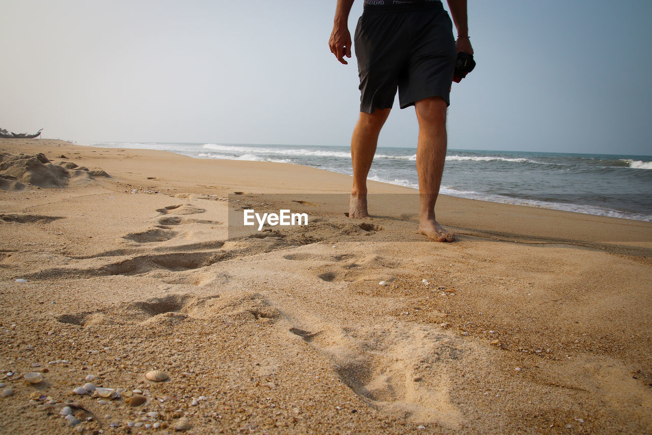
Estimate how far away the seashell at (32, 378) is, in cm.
76.0
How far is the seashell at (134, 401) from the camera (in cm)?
74.0
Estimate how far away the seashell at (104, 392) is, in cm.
75.7
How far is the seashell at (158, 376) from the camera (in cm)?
82.1
